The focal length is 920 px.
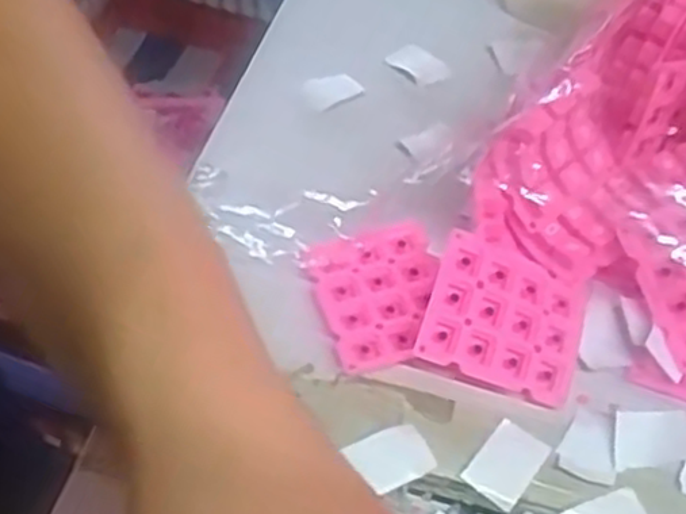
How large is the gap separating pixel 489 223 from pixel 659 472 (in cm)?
11.0

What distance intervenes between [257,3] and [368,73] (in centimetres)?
96.6

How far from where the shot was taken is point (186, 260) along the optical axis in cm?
23.4

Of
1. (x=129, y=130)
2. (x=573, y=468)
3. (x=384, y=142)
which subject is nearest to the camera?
(x=129, y=130)

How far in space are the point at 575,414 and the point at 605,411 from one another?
1.1 centimetres

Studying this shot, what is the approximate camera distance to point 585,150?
35.7 centimetres

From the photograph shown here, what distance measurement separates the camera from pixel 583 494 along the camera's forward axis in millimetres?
316

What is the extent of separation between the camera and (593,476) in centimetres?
32.0

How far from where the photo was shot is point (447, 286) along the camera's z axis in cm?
33.9

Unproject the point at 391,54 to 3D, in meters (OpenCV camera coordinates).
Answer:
(0.024, -0.101, 0.456)

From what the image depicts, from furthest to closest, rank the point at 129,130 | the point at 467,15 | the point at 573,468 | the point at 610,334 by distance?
the point at 467,15 > the point at 610,334 > the point at 573,468 > the point at 129,130

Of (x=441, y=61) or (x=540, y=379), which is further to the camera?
(x=441, y=61)

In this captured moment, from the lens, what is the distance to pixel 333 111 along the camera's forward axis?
1.417ft

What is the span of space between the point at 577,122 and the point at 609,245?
0.05m

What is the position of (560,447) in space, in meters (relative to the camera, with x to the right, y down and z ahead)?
(0.078, 0.068, 0.326)

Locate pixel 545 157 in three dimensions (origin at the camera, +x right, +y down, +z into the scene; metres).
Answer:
(0.077, -0.038, 0.348)

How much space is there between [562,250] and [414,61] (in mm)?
147

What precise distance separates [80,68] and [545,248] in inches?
7.19

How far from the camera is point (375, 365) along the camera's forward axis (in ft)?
1.11

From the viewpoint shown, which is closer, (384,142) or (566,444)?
(566,444)

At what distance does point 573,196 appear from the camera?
0.36m

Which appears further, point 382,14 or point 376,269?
point 382,14

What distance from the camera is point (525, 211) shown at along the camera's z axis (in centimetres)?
35.3
